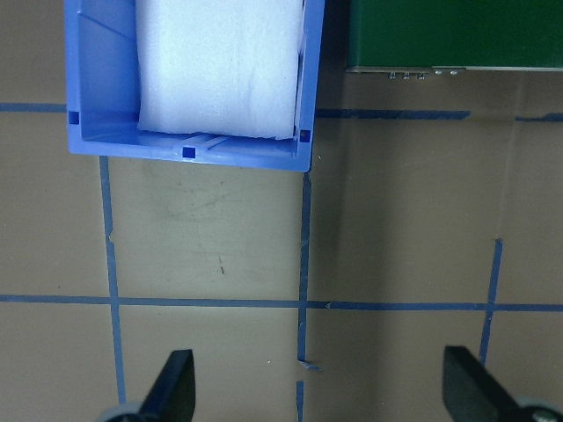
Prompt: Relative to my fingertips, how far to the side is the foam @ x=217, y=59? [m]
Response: left: 0.08

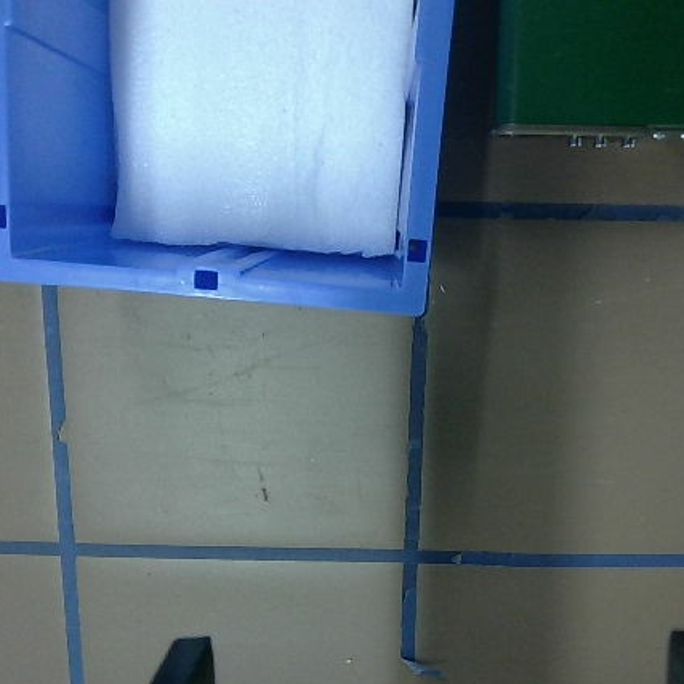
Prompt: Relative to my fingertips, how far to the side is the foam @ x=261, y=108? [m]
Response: left: 0.08

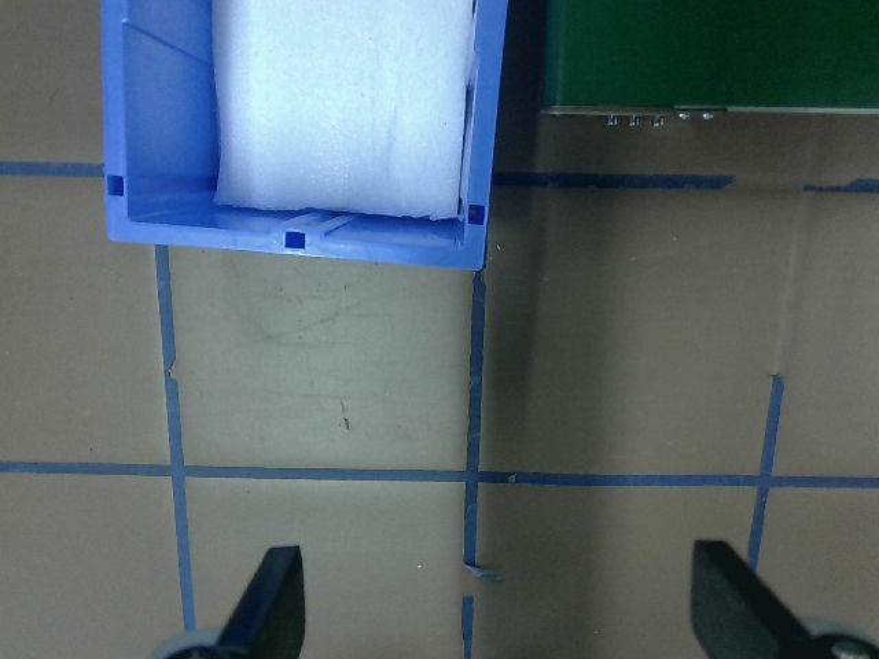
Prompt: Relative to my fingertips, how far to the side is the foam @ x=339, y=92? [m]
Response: left: 0.08

